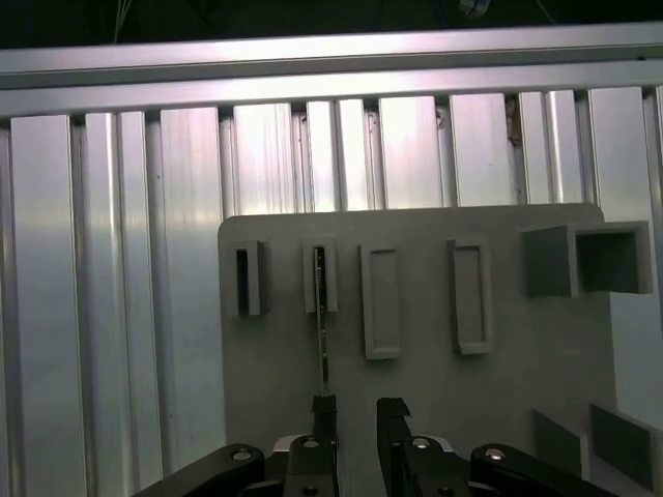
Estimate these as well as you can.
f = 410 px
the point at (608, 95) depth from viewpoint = 22.9 cm.
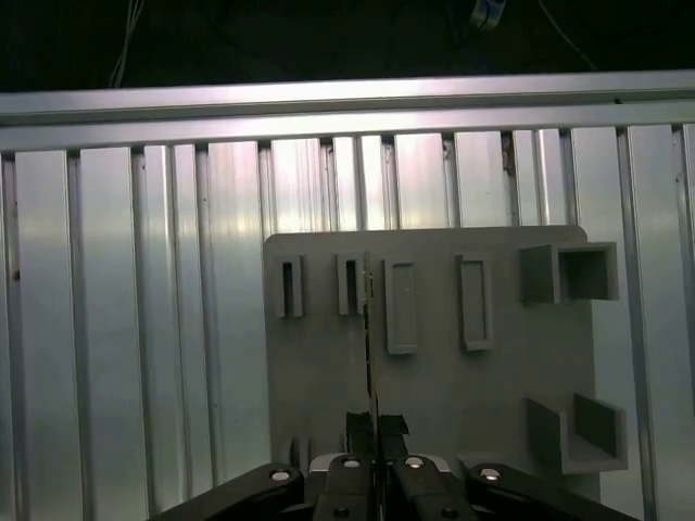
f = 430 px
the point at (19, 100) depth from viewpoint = 26.4 cm.
